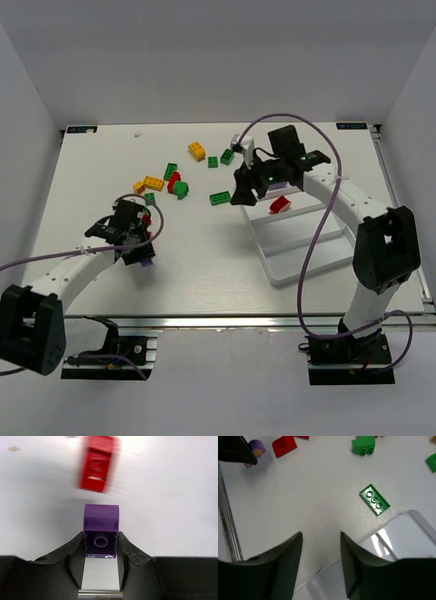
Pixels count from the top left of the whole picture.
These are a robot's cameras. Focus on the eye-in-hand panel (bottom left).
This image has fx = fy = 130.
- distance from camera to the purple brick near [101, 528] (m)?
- 0.12 metres
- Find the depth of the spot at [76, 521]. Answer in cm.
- 19 centimetres
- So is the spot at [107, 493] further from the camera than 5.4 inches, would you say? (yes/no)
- yes
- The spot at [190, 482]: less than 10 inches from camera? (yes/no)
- yes
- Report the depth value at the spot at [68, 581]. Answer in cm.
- 8 centimetres
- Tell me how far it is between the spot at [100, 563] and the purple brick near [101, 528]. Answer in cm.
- 13 centimetres
